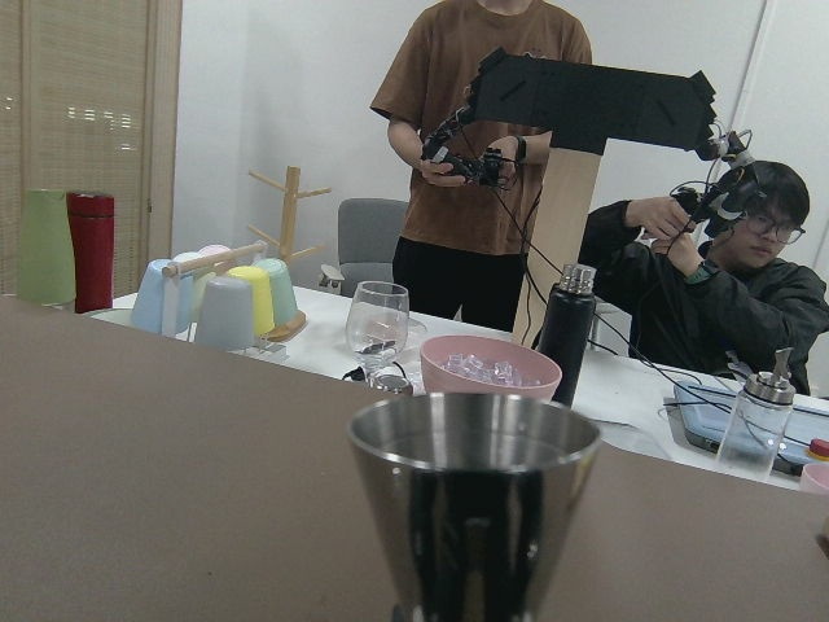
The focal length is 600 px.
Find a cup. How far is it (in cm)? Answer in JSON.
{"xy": [473, 478], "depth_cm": 18.0}
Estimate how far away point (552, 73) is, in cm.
110.4
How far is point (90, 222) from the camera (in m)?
0.860
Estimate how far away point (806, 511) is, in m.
0.536
